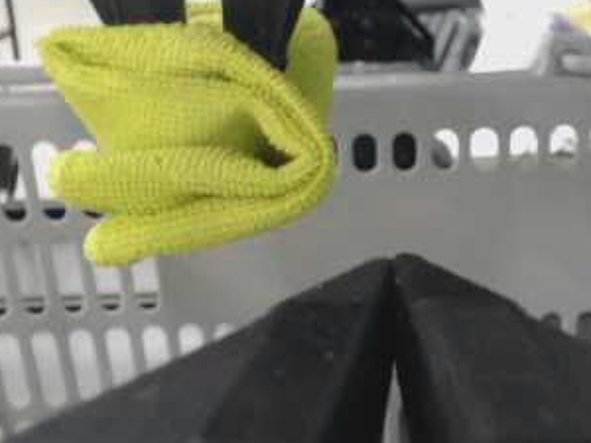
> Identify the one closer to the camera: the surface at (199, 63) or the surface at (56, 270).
surface at (199, 63)
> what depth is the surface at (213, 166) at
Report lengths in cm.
31
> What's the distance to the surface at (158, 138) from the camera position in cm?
31
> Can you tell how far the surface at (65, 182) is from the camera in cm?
31
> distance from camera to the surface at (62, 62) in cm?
32
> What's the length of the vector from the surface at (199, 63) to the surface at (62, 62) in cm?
3
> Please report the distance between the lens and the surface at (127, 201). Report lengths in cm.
31
